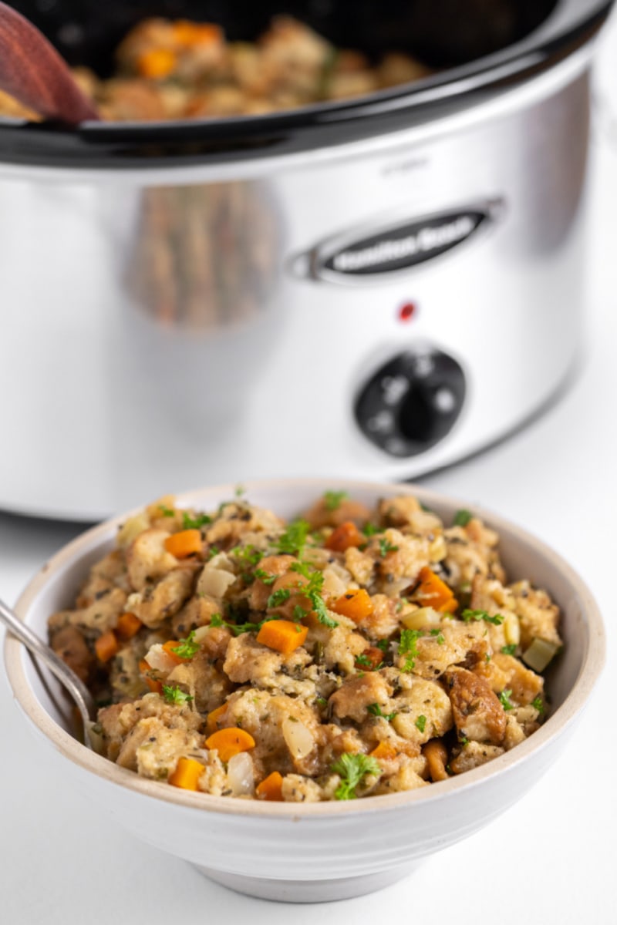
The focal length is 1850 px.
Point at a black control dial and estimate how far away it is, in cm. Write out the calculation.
Location: (412, 401)
Edge pixels: (369, 439), (456, 361)
Span in the image = √((456 − 369)² + (439 − 361)²) = 117 px
Physical span ≈ 4.2 cm
Distance from the camera = focal length × physical span ÷ span in the image = 1850 × 4.2 ÷ 117 = 66.4 cm
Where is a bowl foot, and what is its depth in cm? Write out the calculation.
Location: (308, 885)
Edge pixels: (200, 872), (419, 863)
Span in the image = √((419 − 200)² + (872 − 863)²) = 219 px
Physical span ≈ 6.2 cm
Distance from the camera = focal length × physical span ÷ span in the image = 1850 × 6.2 ÷ 219 = 52.4 cm
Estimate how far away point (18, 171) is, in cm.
60.6
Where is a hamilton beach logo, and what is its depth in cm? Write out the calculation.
Location: (396, 244)
Edge pixels: (312, 268), (490, 216)
Span in the image = √((490 − 312)² + (268 − 216)²) = 185 px
Physical span ≈ 6.4 cm
Distance from the camera = focal length × physical span ÷ span in the image = 1850 × 6.4 ÷ 185 = 64.0 cm
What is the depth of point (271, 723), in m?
0.494
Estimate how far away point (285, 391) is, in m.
0.654
